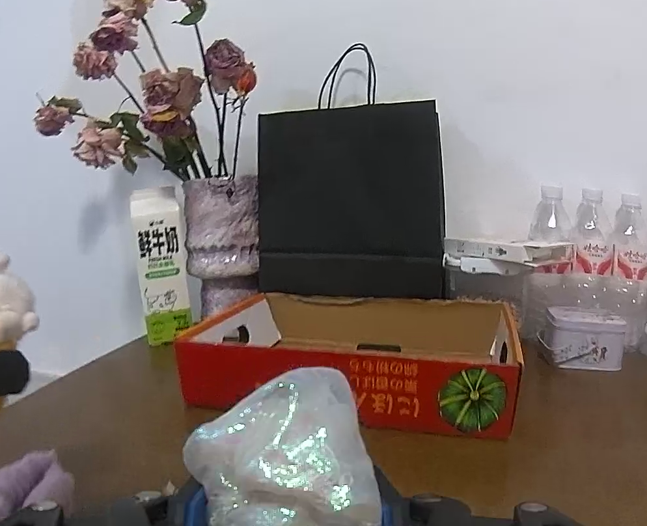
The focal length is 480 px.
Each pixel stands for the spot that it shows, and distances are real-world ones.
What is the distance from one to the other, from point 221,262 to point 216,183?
11.3cm

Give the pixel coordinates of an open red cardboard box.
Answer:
(358, 383)

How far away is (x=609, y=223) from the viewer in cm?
61.2

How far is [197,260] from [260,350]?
30.2cm

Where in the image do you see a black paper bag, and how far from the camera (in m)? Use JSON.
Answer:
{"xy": [349, 198], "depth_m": 0.629}

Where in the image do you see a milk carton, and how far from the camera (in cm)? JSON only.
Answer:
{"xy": [156, 267], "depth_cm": 67.4}

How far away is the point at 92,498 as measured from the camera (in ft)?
0.98

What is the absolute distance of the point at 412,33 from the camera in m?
0.68

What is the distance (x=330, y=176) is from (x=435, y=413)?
35.4 cm

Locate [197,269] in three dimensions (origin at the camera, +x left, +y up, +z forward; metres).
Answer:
(0.182, -0.006, 0.688)

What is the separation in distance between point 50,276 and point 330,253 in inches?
26.86

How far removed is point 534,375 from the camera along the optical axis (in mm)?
520

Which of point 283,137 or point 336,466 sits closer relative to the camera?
point 336,466

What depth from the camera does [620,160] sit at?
60.8 centimetres

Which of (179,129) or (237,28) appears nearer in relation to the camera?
(179,129)

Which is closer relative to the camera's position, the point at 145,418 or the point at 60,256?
the point at 145,418

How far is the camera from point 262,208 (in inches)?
26.37

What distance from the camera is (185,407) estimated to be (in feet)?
1.52

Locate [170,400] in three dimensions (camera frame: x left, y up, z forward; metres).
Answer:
(0.163, -0.142, 0.481)

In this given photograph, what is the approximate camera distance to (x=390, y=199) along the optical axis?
2.000 feet
